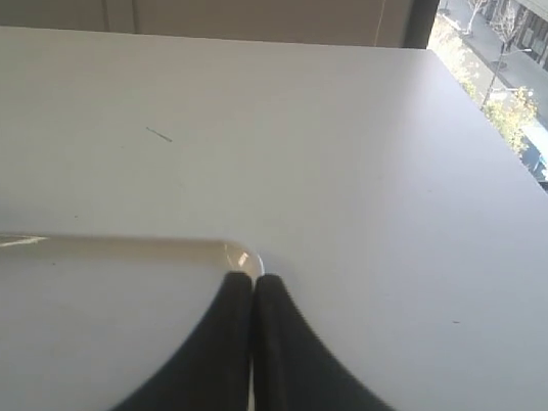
The camera is separated from the spot at pixel (97, 57) by 0.625 metres.
distance from the spot at pixel (207, 18) to the spot at pixel (91, 379) is roughly 0.661 metres
The camera depth at the spot at pixel (5, 199) is 0.386 metres.
The spot at pixel (308, 150) has a depth from the camera of 0.470 metres.
The estimated distance from the spot at pixel (87, 168) to the spot at pixel (335, 277) is 0.232 metres.
Measured from the camera, the closer of the spot at pixel (87, 168) and the spot at pixel (335, 277) is the spot at pixel (335, 277).
The camera depth at the spot at pixel (207, 18) is 0.801 metres.
